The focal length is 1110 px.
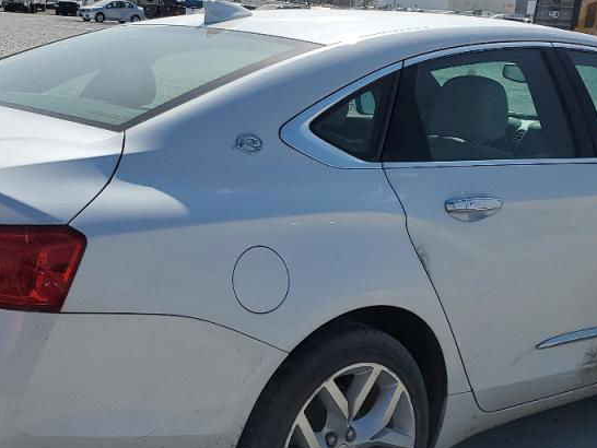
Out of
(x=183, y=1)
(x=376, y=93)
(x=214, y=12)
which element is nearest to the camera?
(x=376, y=93)

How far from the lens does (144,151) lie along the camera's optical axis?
9.26ft

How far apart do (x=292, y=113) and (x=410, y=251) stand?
52 cm

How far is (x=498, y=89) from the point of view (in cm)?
382

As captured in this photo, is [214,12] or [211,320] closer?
[211,320]

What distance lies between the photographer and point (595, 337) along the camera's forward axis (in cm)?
393

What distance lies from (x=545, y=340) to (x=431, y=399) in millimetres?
503

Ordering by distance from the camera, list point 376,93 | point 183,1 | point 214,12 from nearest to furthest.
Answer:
1. point 376,93
2. point 214,12
3. point 183,1

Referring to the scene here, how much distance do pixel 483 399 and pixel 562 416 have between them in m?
1.25

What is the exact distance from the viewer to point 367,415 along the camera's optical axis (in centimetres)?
320

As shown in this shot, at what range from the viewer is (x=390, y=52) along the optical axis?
3470 millimetres

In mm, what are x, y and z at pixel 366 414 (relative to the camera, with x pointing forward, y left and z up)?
(3216, -199, -557)

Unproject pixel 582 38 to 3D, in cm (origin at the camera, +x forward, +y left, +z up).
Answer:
(423, -106, 69)

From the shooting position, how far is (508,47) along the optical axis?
390 centimetres

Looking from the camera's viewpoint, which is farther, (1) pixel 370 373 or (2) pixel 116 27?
(2) pixel 116 27

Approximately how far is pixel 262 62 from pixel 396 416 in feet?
3.70

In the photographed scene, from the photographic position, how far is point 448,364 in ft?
11.1

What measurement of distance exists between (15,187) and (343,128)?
1053 millimetres

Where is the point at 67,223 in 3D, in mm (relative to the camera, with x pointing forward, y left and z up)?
(2523, 530, 1)

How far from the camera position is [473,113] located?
146 inches

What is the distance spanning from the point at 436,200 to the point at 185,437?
1.09 metres

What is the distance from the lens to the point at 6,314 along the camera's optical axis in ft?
8.10
